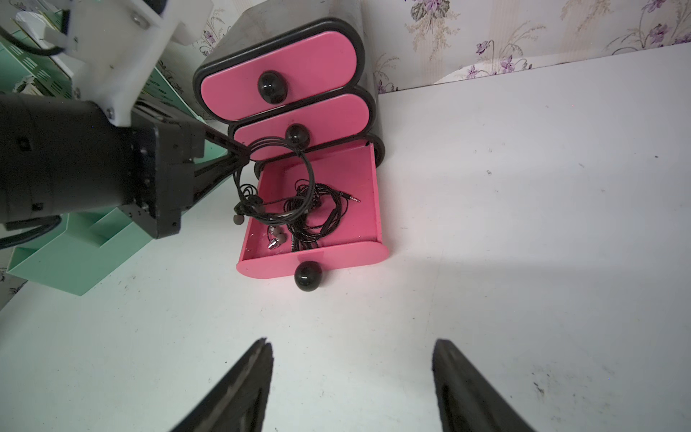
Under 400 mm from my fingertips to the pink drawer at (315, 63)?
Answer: yes
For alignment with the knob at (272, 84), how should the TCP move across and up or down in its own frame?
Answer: left by 79 mm, up by 88 mm
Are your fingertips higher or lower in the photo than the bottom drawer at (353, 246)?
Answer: lower
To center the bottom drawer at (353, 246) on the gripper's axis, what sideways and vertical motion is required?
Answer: right by 5 mm, down by 53 mm
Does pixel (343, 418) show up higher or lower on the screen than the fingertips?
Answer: lower
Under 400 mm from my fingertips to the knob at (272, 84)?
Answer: yes
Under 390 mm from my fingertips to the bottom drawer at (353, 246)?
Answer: yes
